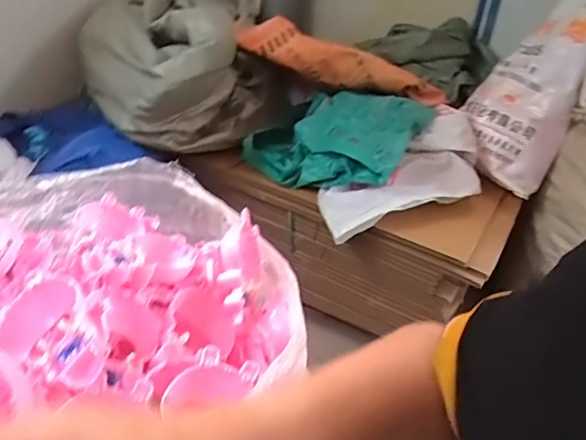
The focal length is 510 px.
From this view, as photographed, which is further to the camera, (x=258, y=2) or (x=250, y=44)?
(x=258, y=2)

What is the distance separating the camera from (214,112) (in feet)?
5.034

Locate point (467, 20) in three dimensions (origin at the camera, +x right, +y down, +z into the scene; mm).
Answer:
(742, -844, 2160)

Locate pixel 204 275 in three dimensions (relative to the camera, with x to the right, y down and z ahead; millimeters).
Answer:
(-75, 48, 435)

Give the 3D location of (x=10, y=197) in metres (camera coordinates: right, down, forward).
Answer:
(-0.275, -0.022, 0.499)

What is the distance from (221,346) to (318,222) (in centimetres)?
98.8

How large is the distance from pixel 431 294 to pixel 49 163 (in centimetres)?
101.3

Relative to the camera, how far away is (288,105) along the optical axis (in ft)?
5.972

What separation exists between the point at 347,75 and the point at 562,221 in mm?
773

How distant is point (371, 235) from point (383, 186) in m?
0.131

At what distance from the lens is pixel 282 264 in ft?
1.474

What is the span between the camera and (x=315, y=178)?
1.476 m

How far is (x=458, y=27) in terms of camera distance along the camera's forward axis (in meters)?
2.181

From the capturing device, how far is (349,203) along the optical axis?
133.1 cm

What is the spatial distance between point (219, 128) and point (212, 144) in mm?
84

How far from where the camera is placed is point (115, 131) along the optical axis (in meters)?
1.429

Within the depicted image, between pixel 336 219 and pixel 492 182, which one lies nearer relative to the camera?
pixel 336 219

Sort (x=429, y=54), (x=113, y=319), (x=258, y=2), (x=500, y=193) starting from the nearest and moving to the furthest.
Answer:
(x=113, y=319) → (x=500, y=193) → (x=429, y=54) → (x=258, y=2)

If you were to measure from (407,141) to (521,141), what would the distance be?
14.22 inches

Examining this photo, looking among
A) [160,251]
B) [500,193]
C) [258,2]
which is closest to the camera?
[160,251]

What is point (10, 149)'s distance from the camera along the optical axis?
125.9cm

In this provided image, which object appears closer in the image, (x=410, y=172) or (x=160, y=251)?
(x=160, y=251)

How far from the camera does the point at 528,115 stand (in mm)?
1476
